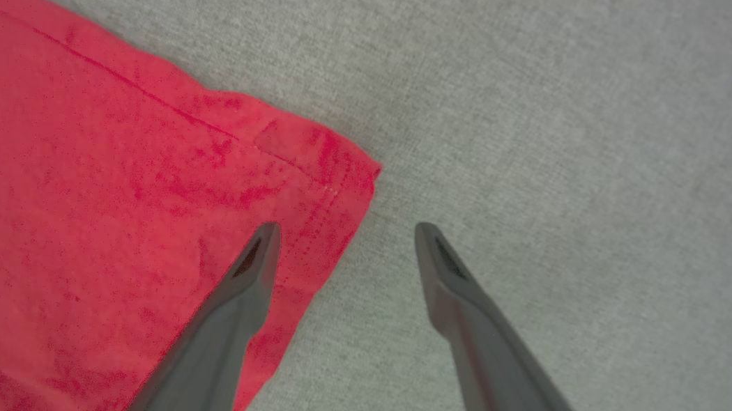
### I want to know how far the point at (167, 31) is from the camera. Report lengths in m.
The depth is 0.109 meters.

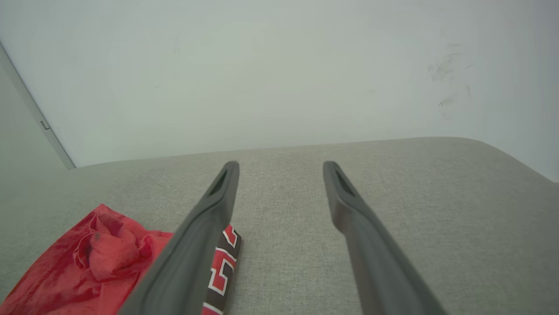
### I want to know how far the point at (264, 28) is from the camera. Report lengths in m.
The depth is 0.577 meters.

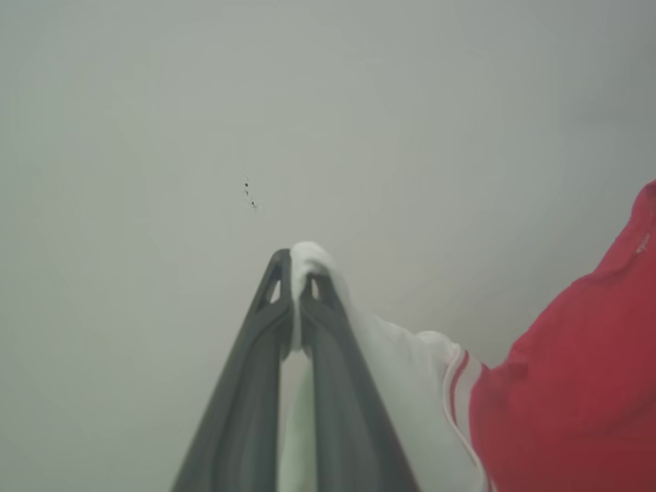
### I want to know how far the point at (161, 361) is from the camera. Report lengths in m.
The depth is 0.410 meters.

